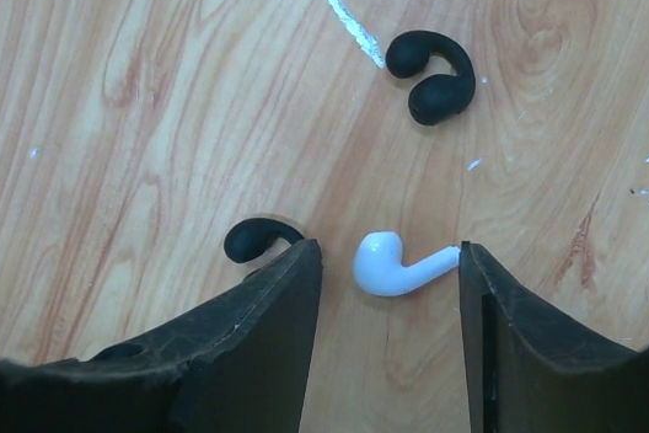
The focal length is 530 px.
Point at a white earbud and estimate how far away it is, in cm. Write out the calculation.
Location: (382, 277)
Edges: (355, 257), (439, 276)
Span in pixels = sqrt((439 - 355)**2 + (276 - 257)**2) = 86 px
True span ~ 2.6 cm
Depth = focal length * true span / span in pixels = 530 * 2.6 / 86 = 16.0 cm
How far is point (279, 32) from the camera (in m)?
0.152
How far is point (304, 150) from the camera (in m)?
0.156
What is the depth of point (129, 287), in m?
0.159
